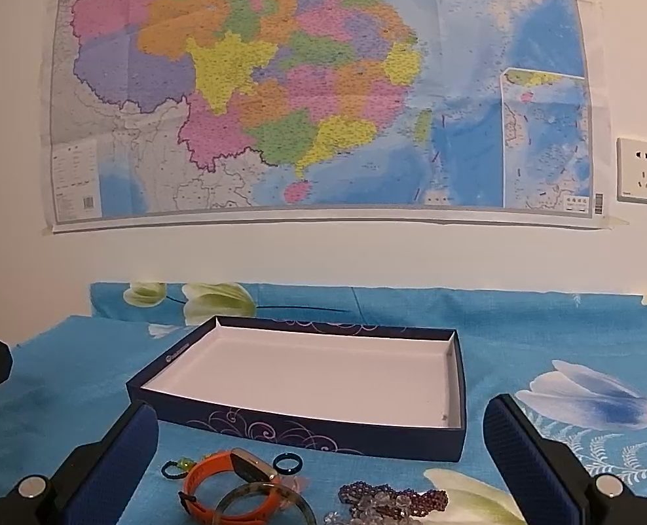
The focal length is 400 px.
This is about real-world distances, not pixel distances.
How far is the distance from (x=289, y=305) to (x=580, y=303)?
41.0 centimetres

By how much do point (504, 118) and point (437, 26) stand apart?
150 millimetres

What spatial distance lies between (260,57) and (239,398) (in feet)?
1.451

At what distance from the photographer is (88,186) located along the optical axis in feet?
2.025

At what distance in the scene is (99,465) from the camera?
6.7 centimetres

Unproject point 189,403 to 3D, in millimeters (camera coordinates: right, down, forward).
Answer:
(-112, 117, 308)

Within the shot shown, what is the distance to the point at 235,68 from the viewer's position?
0.519 meters

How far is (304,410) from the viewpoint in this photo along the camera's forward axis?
34.1 centimetres

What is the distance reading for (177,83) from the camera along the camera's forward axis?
54.3cm

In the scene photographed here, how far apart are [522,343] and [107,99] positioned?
28.86 inches

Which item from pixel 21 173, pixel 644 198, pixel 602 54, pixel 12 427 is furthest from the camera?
pixel 21 173

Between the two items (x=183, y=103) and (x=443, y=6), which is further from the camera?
(x=183, y=103)

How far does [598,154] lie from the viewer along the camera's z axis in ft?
1.449

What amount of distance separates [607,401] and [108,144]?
77.6 cm

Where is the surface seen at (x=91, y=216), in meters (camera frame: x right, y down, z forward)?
(-0.412, -0.089, 0.629)

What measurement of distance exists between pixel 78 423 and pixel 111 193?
426 millimetres

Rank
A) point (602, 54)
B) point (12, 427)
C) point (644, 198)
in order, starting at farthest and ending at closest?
1. point (644, 198)
2. point (602, 54)
3. point (12, 427)

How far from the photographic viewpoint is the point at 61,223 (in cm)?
64.8

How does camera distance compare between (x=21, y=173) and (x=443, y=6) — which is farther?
(x=21, y=173)

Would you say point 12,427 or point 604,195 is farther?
point 604,195

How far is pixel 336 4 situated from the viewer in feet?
1.538

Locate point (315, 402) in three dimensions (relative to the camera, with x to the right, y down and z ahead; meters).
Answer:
(-0.007, 0.128, 0.353)

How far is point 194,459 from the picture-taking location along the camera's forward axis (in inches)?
10.81
